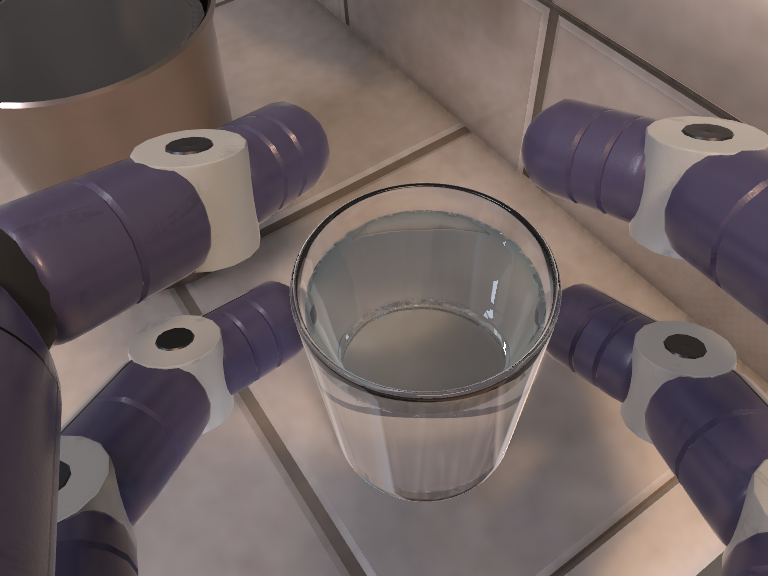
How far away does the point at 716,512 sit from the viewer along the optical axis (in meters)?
0.148

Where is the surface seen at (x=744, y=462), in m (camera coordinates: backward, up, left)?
(-0.146, -0.038, -0.079)

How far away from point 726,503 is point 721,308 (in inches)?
5.89

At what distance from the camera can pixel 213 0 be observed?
0.805 feet

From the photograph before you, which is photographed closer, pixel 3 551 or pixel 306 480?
pixel 3 551

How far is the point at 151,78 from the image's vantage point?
8.83 inches

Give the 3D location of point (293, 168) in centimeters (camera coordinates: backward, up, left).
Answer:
(-16.9, 3.0, 2.3)

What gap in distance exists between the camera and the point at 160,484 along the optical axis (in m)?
0.165

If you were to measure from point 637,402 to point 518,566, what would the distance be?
0.289ft

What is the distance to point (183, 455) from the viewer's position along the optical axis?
0.174 m

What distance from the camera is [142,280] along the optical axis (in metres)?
0.134

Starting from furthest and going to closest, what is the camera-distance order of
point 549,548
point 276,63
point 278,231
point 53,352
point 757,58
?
point 276,63 > point 278,231 > point 53,352 > point 549,548 > point 757,58

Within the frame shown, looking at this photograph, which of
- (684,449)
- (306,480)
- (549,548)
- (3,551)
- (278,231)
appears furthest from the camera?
(278,231)

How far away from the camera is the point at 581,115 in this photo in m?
0.167

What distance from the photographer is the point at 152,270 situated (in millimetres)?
135

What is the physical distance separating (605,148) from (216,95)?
0.165 meters

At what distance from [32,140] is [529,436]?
21.2 cm

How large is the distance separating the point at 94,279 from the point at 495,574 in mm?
177

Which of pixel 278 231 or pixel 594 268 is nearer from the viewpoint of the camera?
pixel 594 268

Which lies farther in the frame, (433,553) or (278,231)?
(278,231)

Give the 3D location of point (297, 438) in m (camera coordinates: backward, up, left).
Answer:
(-0.269, -0.060, 0.035)

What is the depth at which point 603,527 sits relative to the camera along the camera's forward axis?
24.4cm

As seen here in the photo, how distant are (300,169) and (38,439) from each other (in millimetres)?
102
